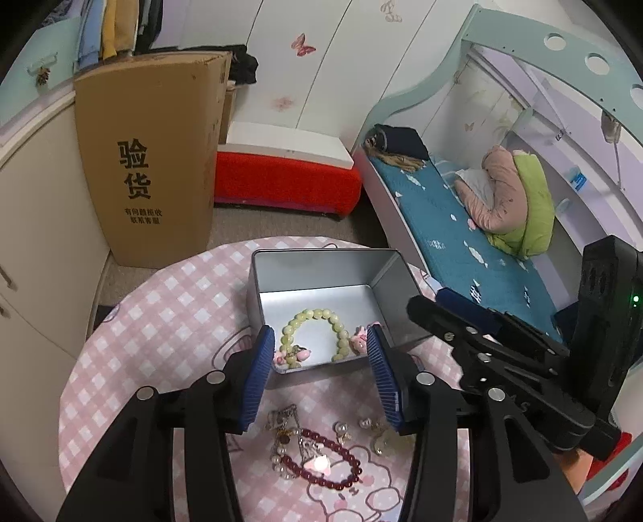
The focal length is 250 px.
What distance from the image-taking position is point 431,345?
27.0cm

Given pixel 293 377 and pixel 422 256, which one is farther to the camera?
pixel 422 256

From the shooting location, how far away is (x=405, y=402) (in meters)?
0.068

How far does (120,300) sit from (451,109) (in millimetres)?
2135

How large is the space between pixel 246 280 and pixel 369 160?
1.237 m

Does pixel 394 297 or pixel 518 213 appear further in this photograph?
pixel 518 213

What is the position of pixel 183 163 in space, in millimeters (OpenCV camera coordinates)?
(-409, -312, 600)

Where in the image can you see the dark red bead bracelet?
[322, 462]

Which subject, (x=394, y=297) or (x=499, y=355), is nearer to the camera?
(x=499, y=355)

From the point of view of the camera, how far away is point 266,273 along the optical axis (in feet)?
0.692

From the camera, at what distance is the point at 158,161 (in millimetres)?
564

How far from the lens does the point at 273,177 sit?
1.122 meters

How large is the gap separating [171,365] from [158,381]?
20mm

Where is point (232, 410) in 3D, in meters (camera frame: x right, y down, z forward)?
(-0.028, 0.044, 0.065)

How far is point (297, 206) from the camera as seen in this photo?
1314 millimetres

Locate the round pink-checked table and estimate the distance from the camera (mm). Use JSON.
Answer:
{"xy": [169, 305], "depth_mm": 199}

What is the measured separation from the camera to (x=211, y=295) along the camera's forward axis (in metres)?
0.222

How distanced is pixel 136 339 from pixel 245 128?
4.131ft

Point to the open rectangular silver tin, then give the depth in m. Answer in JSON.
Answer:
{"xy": [322, 277], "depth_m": 0.244}

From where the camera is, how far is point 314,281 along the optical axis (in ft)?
0.810
